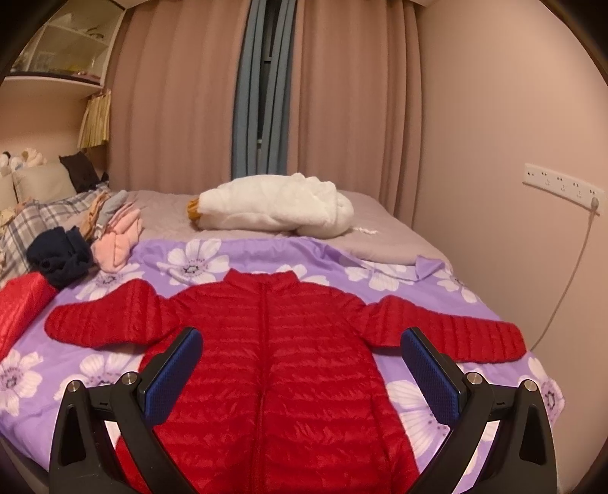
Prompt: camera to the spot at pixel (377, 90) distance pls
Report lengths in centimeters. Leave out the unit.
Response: 114.4

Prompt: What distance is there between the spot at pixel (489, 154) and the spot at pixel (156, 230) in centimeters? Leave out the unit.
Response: 148.4

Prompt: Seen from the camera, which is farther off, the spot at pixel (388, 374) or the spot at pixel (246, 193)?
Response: spot at pixel (246, 193)

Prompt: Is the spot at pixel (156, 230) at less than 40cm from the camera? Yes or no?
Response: no

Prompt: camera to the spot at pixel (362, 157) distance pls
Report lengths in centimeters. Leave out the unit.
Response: 132.7

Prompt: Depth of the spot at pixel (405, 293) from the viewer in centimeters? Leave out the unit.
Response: 58.2

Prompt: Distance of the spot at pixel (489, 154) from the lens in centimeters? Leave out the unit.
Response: 75.5

